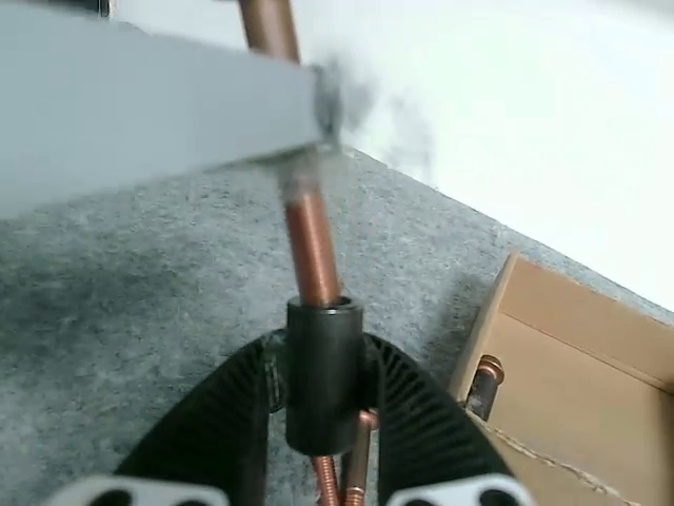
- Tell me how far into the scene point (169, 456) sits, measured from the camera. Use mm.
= 78
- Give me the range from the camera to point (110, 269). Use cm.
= 28.3
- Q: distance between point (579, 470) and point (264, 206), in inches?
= 10.9
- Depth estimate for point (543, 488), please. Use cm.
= 20.5
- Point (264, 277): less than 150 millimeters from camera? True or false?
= false
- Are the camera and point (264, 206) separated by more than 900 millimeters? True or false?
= false
